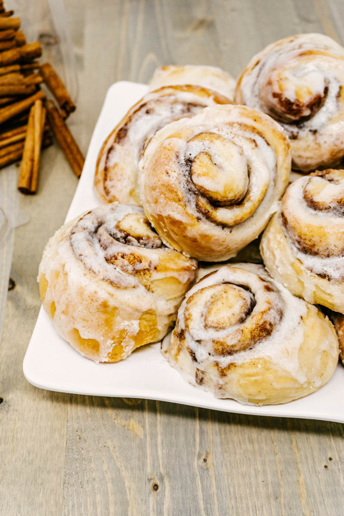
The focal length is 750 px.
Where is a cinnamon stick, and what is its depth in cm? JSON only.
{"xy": [37, 142], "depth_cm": 54.3}
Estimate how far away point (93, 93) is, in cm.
63.0
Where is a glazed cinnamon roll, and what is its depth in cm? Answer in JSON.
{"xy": [251, 338], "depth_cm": 36.0}
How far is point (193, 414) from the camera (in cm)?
40.7
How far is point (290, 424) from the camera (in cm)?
40.5
